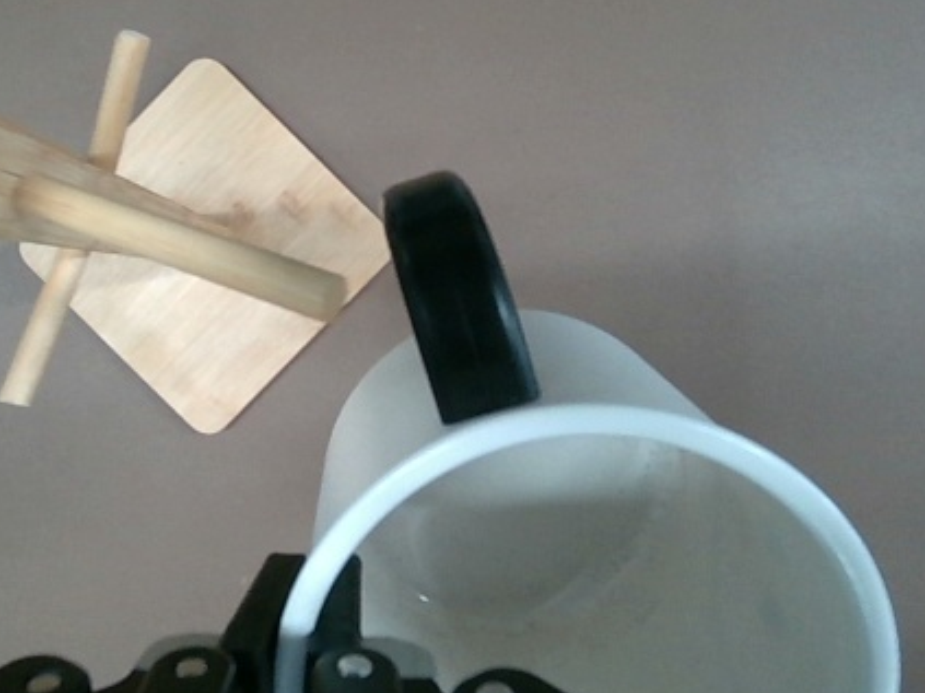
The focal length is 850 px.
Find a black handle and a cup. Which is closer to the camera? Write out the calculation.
Black handle: pixel (462, 289), depth ≈ 12.3 cm
Cup: pixel (611, 632), depth ≈ 19.1 cm
Depths: 12.3 < 19.1
Closer to the camera: black handle
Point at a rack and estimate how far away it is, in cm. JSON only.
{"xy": [88, 215], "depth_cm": 19.8}
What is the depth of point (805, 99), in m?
0.498
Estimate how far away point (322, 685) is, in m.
0.115
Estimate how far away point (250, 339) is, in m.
0.491
